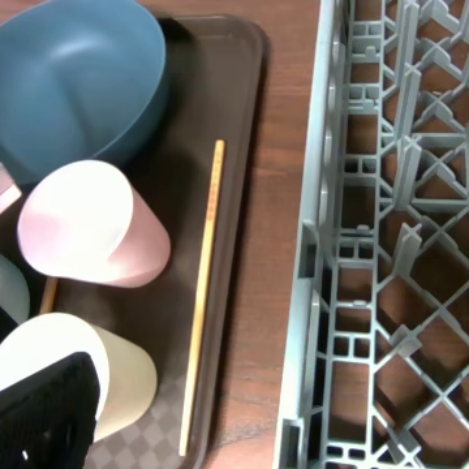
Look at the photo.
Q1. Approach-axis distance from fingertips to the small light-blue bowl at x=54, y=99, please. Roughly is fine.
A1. 34 centimeters

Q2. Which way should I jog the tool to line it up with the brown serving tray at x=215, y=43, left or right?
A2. Left

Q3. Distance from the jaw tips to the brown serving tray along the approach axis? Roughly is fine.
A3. 37 centimeters

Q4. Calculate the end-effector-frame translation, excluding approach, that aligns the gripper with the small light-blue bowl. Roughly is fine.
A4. 23 centimeters to the left / 2 centimeters up

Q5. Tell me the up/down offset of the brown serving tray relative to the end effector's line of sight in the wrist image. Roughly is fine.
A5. 7 centimeters up

